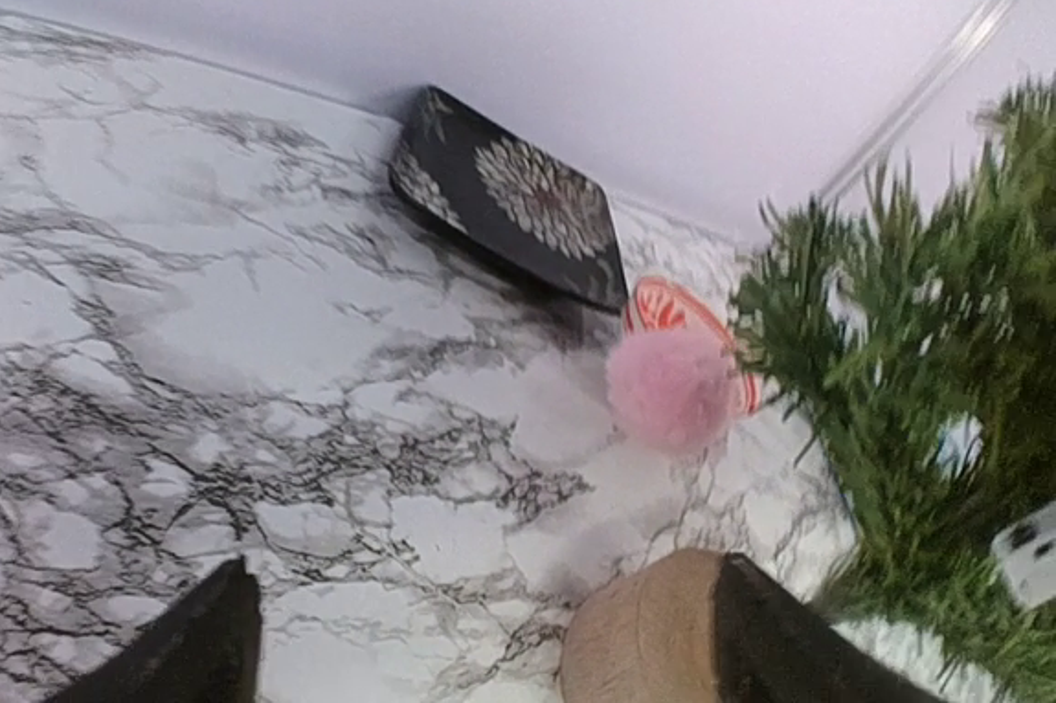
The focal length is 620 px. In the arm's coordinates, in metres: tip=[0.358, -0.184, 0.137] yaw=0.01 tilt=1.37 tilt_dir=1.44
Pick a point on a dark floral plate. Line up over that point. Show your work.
Dark floral plate: pixel (524, 206)
Going straight down, the gripper lands at: (264, 700)
Gap right in the picture ≈ 0.120 m
Gap up in the picture ≈ 0.375 m
Picture right, in the arm's axes = (cos(yaw), sin(yaw)) = (cos(0.01), sin(0.01)) = (1.000, 0.010)
Picture up, in the arm's axes = (-sin(yaw), cos(yaw)) = (-0.010, 1.000)
Move = gap right × picture right + gap up × picture up = 0.120 × (1.000, 0.010) + 0.375 × (-0.010, 1.000) = (0.116, 0.376) m
Goal = tip + move = (0.358, -0.184) + (0.116, 0.376) = (0.474, 0.192) m
Length of the move = √(0.116² + 0.376²) = 0.393 m
Lined up before the move (within 0.02 m)? 0.393 ≥ 0.02, so no
